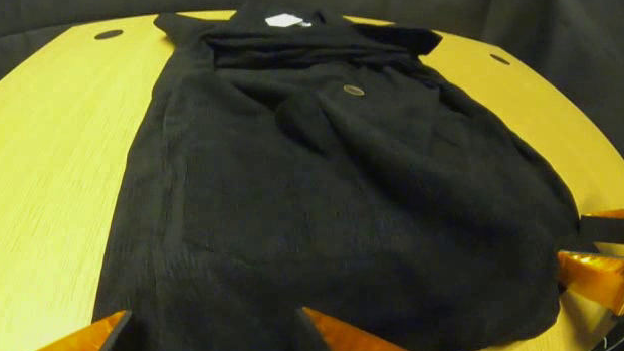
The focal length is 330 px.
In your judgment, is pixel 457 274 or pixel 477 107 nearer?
pixel 457 274

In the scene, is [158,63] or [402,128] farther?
[158,63]

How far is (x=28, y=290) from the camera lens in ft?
0.357

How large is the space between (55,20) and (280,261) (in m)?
0.827

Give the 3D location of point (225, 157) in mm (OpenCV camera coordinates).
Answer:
(-56, -14, 201)

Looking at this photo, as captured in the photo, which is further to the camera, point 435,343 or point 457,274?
point 457,274

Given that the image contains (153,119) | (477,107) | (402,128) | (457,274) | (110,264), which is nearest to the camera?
(110,264)

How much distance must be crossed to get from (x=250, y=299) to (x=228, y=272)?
0.059 feet

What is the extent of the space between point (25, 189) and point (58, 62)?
299 millimetres

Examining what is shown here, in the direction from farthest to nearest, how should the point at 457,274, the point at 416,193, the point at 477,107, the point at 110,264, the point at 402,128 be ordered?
1. the point at 477,107
2. the point at 402,128
3. the point at 416,193
4. the point at 457,274
5. the point at 110,264

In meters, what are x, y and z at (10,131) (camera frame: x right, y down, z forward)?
(-0.277, -0.053, 0.197)

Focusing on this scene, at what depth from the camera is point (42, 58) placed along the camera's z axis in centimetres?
33.2

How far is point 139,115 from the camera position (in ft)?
0.793

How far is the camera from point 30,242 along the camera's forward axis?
0.426ft

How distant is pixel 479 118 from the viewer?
29.1 cm

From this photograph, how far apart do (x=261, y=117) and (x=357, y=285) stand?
0.156 metres

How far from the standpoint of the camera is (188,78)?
0.249 m

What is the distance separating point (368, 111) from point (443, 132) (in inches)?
2.87

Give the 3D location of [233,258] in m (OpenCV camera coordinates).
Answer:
(-0.037, 0.046, 0.146)

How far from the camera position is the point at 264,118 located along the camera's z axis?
0.788 ft

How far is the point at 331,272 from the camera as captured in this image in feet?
0.508

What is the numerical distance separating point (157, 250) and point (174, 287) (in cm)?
2.7

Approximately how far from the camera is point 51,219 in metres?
0.146
